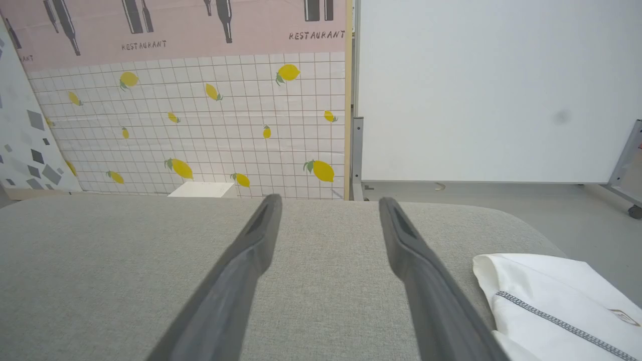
[request] Estimate, in the real 3D scene, the distance from the white board at <491, 89> to the surface at <119, 165>.
[reply] 1.561 meters.
[request] Can you tell if the white board at <491, 89> is closer to the camera than the surface at <335, 44>?
[reply] No.
[request] Which is farther from the spot the photo was taken from, the surface at <563, 84> or the surface at <119, 165>?
[reply] The surface at <119, 165>.
[request] Say which is nearer to the lens: the surface at <420, 194> or the surface at <197, 235>.
[reply] The surface at <197, 235>.
